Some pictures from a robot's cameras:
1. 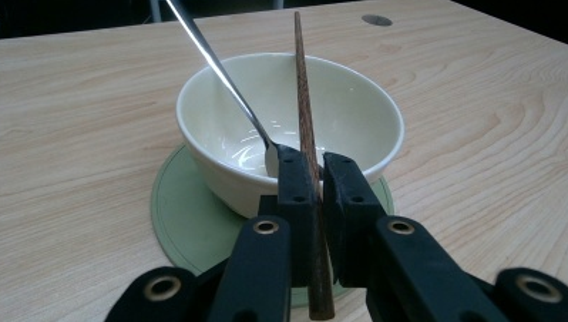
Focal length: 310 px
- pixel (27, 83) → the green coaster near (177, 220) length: 8.4 inches
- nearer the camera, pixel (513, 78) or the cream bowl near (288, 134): the cream bowl near (288, 134)
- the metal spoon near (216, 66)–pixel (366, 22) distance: 14.9 inches
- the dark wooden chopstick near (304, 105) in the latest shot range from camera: 6.3 inches
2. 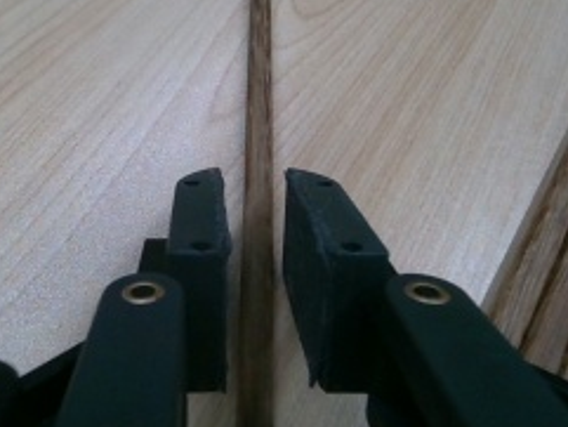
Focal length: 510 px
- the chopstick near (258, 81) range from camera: 5.3 inches
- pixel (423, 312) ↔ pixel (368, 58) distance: 3.7 inches
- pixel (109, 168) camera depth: 4.6 inches
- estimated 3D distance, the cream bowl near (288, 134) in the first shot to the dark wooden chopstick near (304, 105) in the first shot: 2.6 inches
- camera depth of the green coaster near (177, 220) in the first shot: 7.3 inches
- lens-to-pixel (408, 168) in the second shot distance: 5.1 inches
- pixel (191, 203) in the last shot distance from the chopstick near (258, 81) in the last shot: 2.4 inches
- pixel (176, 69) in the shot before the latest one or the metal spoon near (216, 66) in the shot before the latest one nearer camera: the metal spoon near (216, 66) in the shot before the latest one
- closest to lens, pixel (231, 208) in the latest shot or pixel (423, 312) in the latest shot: pixel (423, 312) in the latest shot
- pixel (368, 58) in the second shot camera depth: 5.7 inches
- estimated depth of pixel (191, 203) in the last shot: 3.3 inches
